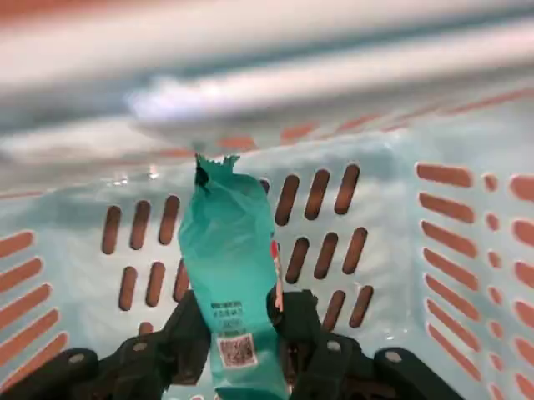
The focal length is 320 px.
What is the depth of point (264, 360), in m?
0.116
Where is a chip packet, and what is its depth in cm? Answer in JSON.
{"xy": [229, 267], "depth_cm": 10.4}
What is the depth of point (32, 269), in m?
0.212
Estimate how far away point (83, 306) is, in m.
0.246
